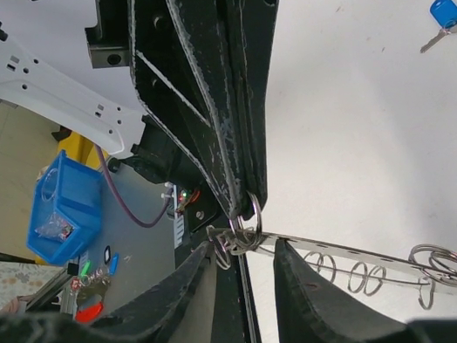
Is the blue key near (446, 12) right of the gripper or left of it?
right

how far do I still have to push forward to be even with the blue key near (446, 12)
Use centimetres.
33.2 cm

